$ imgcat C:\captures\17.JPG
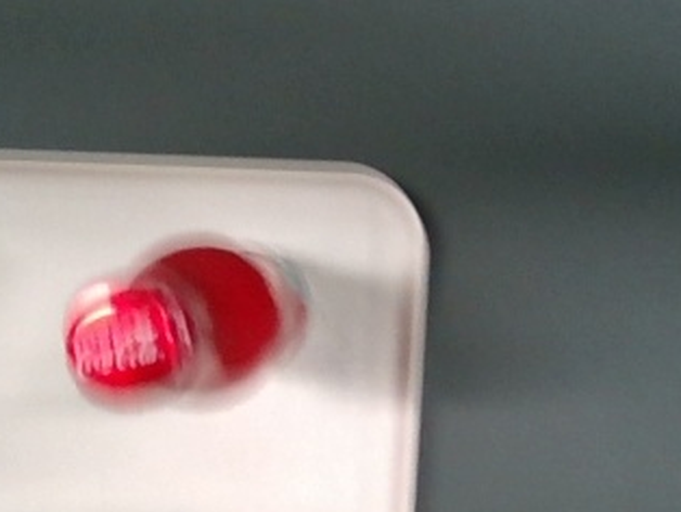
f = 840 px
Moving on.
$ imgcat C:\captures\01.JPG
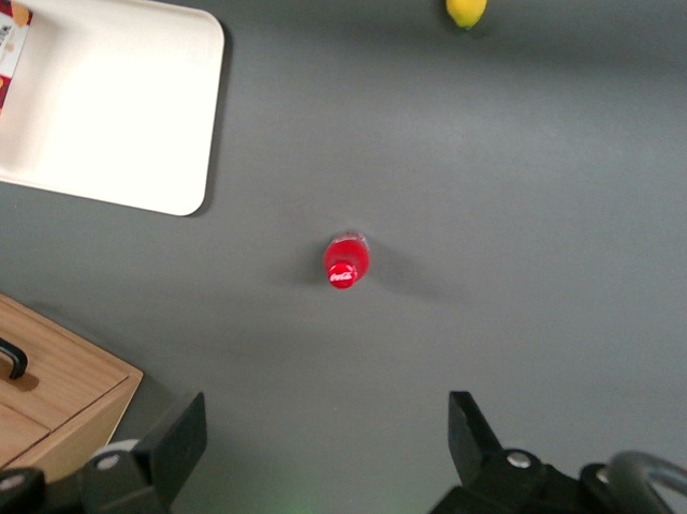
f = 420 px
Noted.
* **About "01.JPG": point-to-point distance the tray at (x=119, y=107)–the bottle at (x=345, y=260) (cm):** 38
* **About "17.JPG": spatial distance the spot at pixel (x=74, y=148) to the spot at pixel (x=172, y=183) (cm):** 5
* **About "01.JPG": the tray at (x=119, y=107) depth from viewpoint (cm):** 55
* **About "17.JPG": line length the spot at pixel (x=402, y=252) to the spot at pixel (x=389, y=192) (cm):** 3
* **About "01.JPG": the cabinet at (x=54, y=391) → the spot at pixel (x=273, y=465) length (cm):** 32
